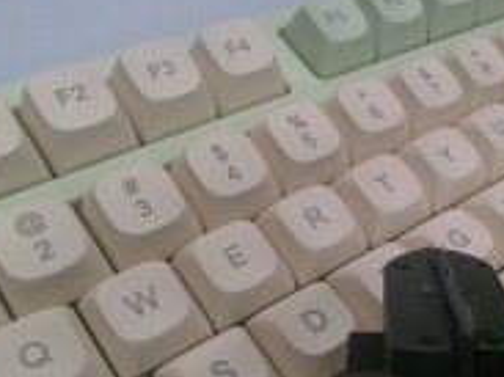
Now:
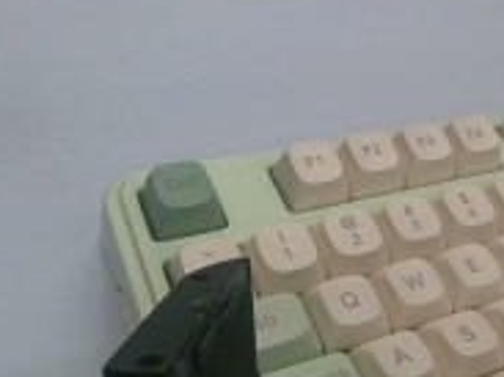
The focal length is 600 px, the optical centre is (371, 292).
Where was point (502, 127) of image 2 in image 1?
[288, 30]
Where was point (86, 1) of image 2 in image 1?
out of view
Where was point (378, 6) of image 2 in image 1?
out of view
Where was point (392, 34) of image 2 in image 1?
out of view
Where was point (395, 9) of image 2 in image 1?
out of view
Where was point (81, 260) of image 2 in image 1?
out of view
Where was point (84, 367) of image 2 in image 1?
out of view
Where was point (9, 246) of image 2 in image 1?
out of view
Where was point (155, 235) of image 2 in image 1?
out of view
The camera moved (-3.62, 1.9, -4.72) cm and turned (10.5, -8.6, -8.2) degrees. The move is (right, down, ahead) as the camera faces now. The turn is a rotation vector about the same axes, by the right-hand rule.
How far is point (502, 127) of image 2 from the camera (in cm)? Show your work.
Match in image 1: (288, 30)
Lens distortion: small
Without the rotation = (288, 30) rotated by (-10.5, 8.6, 8.2) degrees = (409, 151)
Parallax in x = 409 - 502 = -93 px
Pixels from centre = 409 - 371 = 38 px
Depth = (focal length * move right - pixels from centre * move ahead) / parallax = (600 * (-3.62) - 38 * (-4.72)) / (-93) = (-2172 - (-179.36)) / (-93) = -1992.64 / (-93) = 21.4 cm
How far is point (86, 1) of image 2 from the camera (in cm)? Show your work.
Match in image 1: out of view, so can't triangulate
Depth ≈ 28.6 cm
